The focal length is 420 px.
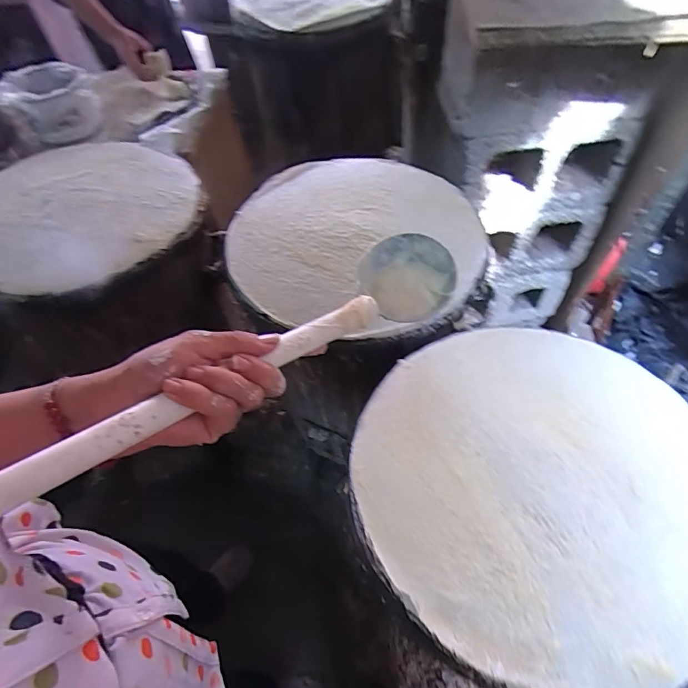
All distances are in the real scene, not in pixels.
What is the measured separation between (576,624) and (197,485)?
988mm

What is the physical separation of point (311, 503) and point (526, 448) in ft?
2.74

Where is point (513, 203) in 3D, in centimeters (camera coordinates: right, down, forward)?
(40.7, -32.4, 104.1)

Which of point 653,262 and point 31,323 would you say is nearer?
point 31,323

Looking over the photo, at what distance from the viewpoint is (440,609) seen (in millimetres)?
337

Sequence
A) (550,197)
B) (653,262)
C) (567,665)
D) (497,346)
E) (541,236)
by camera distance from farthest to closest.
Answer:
(653,262) → (541,236) → (550,197) → (497,346) → (567,665)

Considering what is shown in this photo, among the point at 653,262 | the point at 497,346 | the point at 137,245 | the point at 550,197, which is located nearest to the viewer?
the point at 497,346

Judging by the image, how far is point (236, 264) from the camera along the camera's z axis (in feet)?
2.11

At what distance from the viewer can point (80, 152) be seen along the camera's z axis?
82.2 centimetres

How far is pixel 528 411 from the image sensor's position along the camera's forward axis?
1.453ft

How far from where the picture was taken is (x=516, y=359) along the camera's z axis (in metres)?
0.49

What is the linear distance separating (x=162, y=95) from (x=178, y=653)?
1.36 m

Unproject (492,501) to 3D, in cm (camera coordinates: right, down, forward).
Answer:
(14.3, 15.3, 38.2)

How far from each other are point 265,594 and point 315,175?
3.256 feet

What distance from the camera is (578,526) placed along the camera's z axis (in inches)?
14.28

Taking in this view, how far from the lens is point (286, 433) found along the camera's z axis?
3.440 ft

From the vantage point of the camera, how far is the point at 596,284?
4.980 ft

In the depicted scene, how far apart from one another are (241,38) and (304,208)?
2.232ft

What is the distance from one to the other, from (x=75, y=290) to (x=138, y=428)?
0.46 m

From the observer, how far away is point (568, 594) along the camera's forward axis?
332mm

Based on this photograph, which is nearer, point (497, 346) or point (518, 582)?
point (518, 582)

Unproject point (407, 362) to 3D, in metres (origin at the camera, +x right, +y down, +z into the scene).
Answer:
(0.078, 0.028, 0.515)
